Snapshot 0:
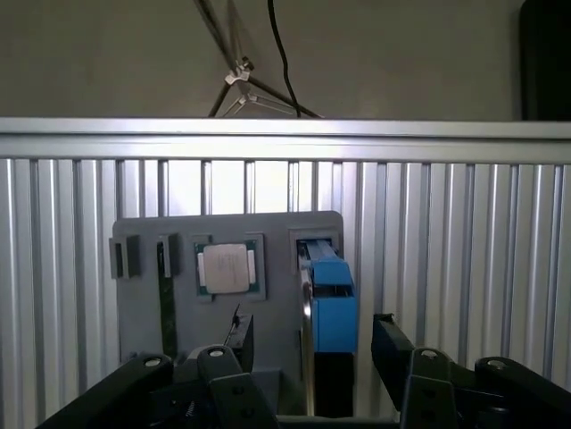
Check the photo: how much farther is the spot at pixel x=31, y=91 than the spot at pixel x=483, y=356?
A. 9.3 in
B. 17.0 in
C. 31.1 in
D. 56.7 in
C.
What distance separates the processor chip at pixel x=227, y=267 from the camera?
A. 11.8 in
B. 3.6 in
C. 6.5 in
A.
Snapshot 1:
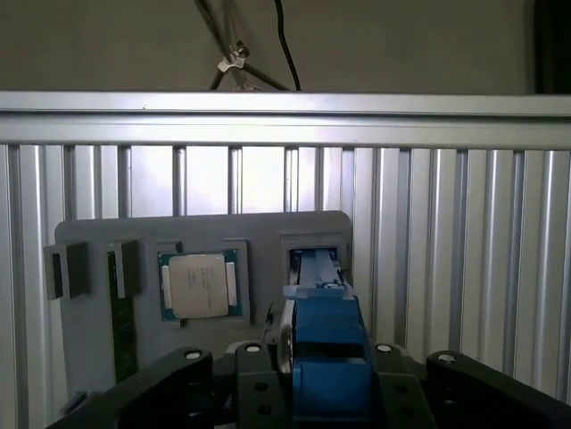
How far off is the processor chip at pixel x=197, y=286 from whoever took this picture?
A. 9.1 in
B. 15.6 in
A.
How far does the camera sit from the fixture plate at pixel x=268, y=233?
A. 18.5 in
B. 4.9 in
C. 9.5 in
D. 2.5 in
C.
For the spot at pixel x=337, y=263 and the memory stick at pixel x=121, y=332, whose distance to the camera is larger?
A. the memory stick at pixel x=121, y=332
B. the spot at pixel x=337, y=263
A.
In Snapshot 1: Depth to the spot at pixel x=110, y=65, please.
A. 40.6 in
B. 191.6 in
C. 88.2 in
A.
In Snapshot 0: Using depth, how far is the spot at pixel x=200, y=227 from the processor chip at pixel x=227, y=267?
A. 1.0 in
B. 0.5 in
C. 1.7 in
C.
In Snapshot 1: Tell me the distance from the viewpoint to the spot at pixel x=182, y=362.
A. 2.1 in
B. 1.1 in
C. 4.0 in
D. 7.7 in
C.
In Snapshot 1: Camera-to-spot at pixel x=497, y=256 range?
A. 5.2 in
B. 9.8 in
B.
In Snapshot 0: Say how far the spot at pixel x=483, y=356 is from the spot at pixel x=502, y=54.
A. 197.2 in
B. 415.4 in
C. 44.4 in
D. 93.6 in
C.
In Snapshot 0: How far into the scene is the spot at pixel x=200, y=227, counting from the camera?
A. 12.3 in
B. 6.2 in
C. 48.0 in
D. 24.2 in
A.
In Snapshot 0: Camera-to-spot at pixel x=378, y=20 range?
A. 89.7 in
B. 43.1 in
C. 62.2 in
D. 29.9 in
B.
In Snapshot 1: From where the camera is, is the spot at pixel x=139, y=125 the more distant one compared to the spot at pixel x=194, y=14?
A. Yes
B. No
B.
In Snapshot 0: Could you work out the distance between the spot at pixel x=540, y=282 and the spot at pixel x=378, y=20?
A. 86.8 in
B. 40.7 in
B.
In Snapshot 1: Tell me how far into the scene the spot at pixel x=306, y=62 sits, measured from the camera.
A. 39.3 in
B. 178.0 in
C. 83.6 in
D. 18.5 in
A.
